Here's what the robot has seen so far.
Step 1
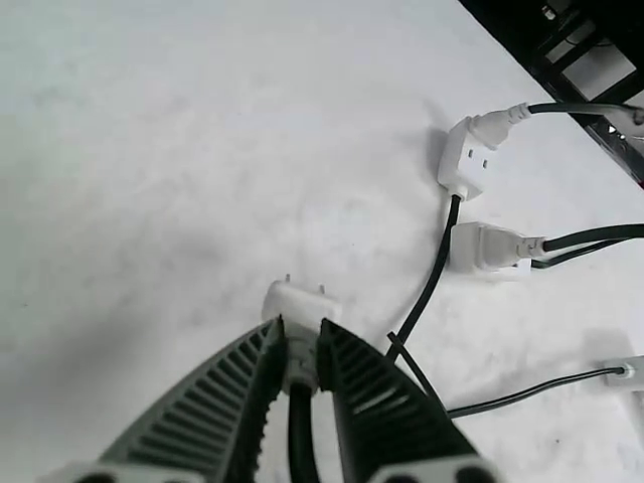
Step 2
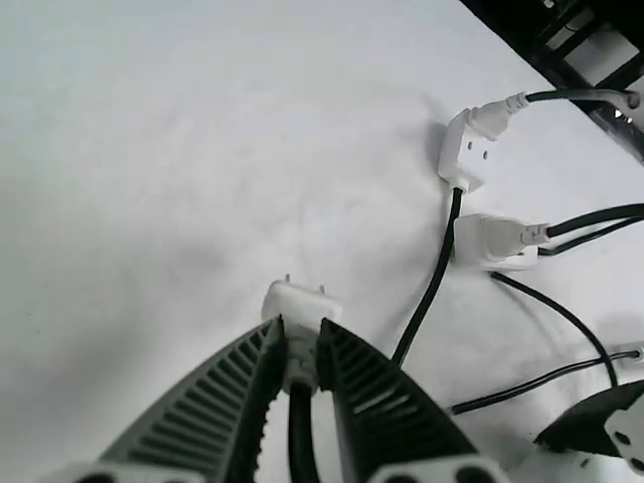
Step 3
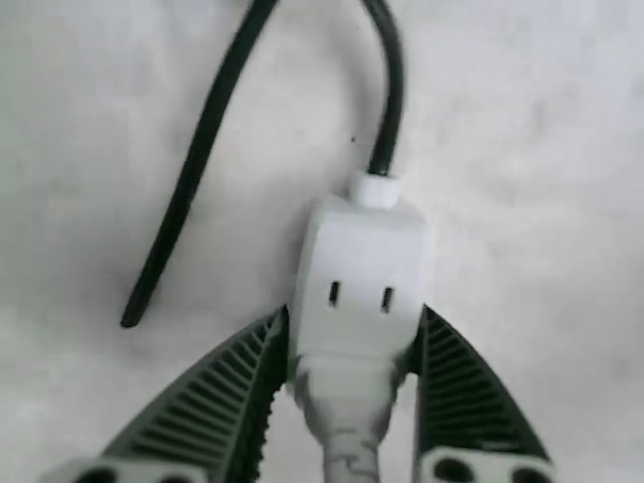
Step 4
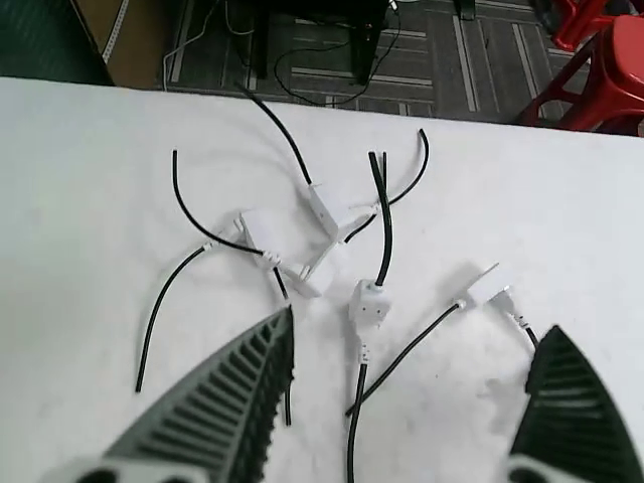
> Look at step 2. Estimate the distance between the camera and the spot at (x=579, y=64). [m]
1.587 m
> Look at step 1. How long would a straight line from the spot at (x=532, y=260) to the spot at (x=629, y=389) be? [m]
0.096 m
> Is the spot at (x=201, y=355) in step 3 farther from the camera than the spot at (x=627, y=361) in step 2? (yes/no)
no
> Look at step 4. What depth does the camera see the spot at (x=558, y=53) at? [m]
1.644 m
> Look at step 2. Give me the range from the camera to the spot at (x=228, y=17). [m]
0.252 m
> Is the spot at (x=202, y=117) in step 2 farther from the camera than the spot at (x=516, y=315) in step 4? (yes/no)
no
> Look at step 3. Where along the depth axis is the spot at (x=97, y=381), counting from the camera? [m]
0.136 m
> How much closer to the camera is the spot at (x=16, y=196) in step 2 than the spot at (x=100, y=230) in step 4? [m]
0.230 m
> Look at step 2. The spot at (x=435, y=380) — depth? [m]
0.214 m
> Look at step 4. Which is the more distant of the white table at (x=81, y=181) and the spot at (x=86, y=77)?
the spot at (x=86, y=77)
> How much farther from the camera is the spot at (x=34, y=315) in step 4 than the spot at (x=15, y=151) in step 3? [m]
0.251 m
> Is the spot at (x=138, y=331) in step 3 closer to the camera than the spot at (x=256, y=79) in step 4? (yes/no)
yes
